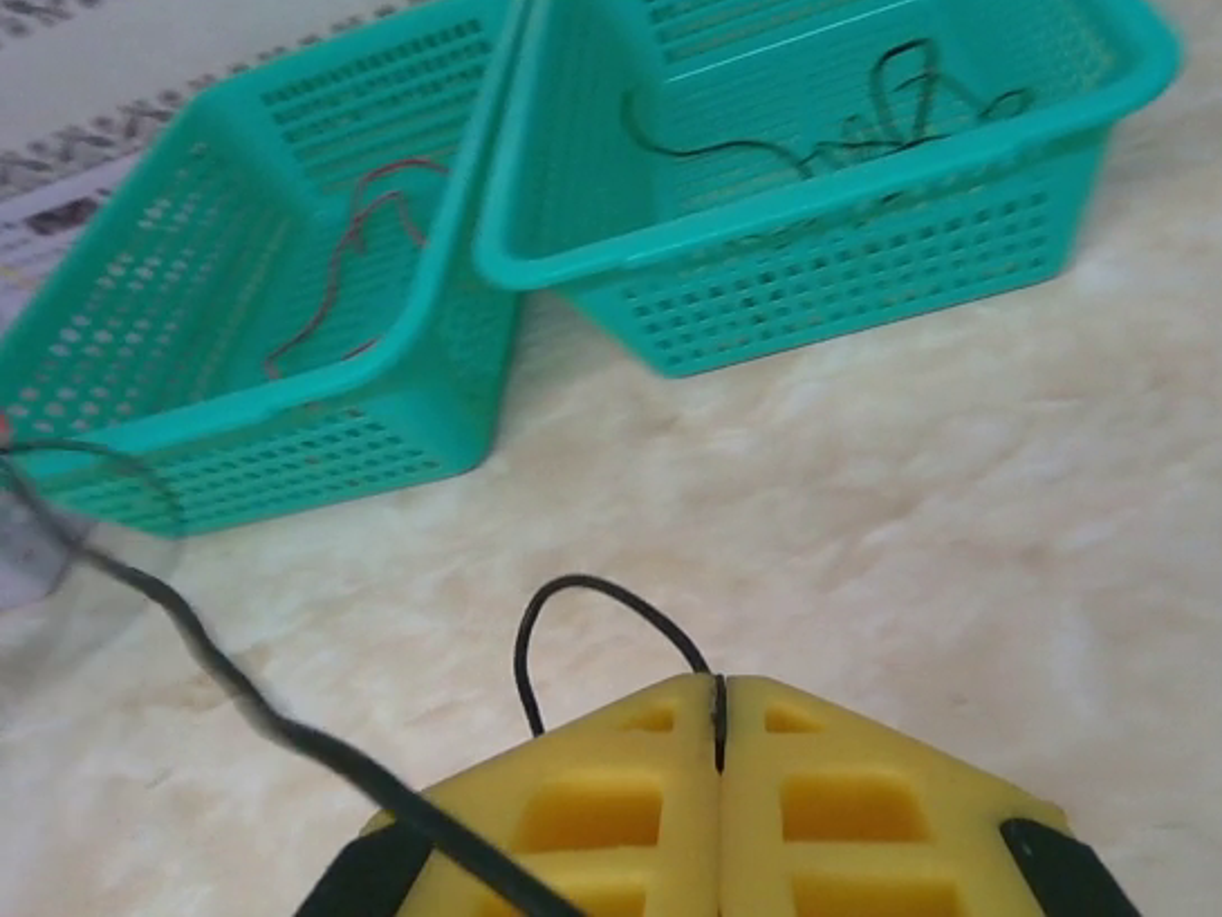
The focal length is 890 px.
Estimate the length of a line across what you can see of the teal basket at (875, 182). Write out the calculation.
Actual size ≈ 25.9 cm
Opposite edges: (492, 178), (1146, 5)
Apparent size = sqrt((1146 - 492)^2 + (178 - 5)^2) = 676 px
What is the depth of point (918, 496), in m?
0.331
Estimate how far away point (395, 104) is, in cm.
59.5
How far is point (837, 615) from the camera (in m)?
0.310
